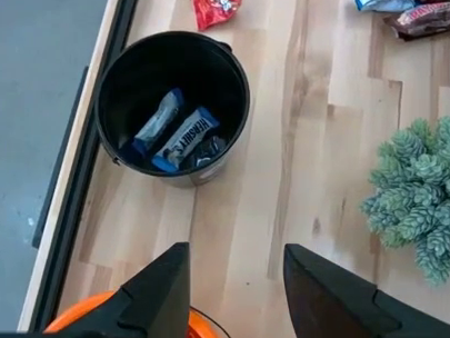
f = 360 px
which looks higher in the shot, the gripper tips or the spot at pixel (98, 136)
the spot at pixel (98, 136)
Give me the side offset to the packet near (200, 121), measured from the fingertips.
left: 1.7 centimeters
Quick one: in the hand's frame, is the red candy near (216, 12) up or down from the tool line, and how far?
up: 12.1 centimeters
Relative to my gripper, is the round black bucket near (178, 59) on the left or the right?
left
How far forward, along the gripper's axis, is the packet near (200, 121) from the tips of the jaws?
33.3 centimeters
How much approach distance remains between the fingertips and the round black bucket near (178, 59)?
31.4 centimeters
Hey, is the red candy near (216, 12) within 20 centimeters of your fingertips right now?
no
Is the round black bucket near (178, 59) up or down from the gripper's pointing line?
up
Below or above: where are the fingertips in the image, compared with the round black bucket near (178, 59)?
below
